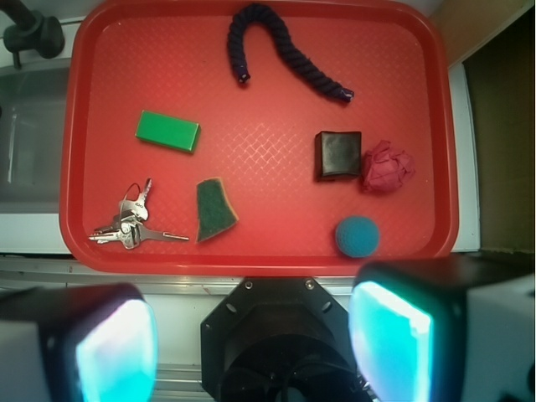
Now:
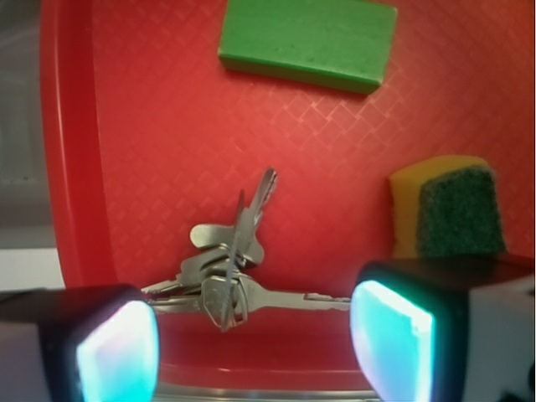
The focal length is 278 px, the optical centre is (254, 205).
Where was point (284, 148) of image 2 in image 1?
[160, 172]
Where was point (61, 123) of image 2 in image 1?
[70, 155]
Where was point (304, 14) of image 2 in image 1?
[167, 124]
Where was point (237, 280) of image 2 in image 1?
[136, 226]
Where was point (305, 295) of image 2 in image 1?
[164, 233]
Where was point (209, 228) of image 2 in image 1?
[127, 202]
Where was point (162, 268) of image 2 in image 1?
[105, 220]
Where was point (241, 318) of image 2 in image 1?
[136, 243]
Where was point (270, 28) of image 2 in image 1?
[154, 128]
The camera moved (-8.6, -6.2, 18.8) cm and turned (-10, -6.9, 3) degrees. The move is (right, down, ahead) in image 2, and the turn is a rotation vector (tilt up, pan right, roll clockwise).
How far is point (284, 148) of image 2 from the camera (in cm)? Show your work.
In image 1: (160, 172)
Lens distortion: small
Corrected for the turn = (160, 172) rotated by (10, 6.9, -3) degrees = (191, 127)
Parallax in x = 191 - 284 = -93 px
Pixels from centre = 191 - 254 = -63 px
Depth = (focal length * move right - pixels from centre * move ahead) / parallax = (278 * (-8.6) - (-63) * 18.8) / (-93) = (-2390.8 - (-1184.4)) / (-93) = -1206.4 / (-93) = 13.0 cm
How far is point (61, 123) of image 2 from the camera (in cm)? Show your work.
In image 1: (70, 155)
Lens distortion: too large to triangulate
Estimated depth ~ 11.7 cm
